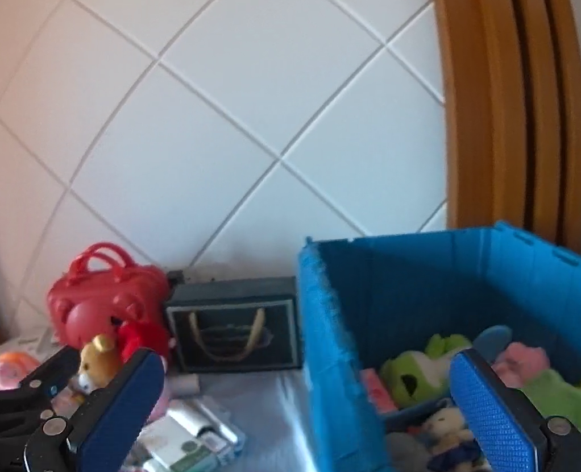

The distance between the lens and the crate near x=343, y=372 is 0.245 m.
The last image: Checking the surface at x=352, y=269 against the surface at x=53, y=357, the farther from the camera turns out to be the surface at x=352, y=269.
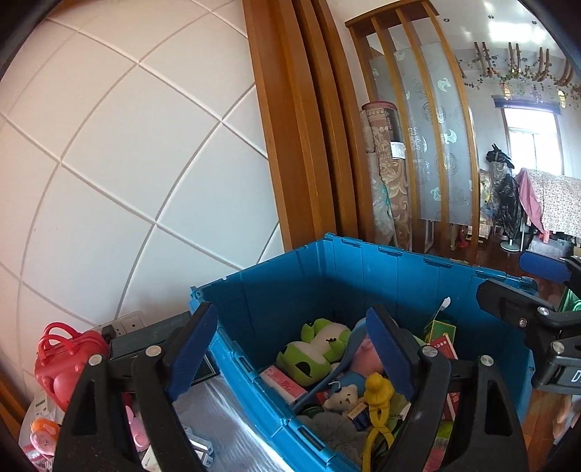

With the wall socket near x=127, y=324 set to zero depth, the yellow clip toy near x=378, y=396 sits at -0.296 m.
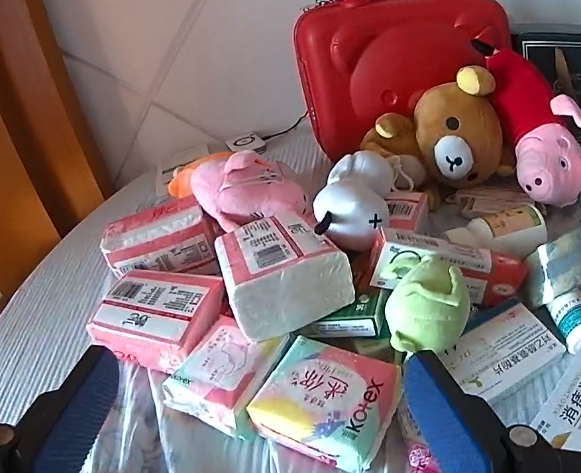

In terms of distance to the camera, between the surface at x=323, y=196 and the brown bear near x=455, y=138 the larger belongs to the brown bear near x=455, y=138.
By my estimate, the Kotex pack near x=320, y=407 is 0.238 m from the camera.
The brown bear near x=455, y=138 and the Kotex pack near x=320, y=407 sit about 0.304 m from each other.
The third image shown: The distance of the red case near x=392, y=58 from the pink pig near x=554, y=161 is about 0.223 m.
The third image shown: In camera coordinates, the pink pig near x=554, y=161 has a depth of 0.362 m.
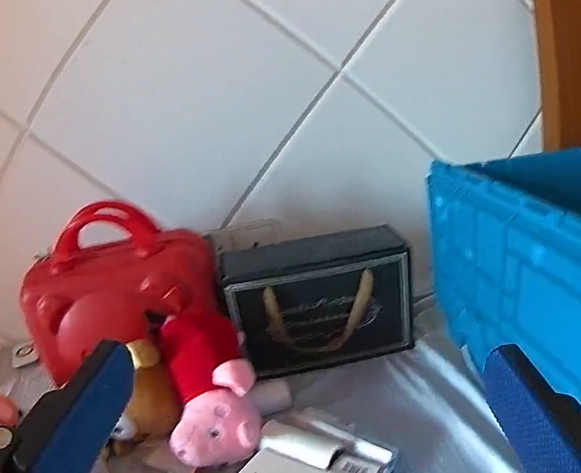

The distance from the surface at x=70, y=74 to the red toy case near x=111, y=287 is 0.411 m.
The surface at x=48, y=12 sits 0.643 m from the camera.
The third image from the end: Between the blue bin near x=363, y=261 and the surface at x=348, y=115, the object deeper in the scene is the surface at x=348, y=115.
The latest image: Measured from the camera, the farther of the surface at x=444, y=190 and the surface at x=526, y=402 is the surface at x=444, y=190.
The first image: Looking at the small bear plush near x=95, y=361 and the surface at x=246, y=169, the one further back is the surface at x=246, y=169.
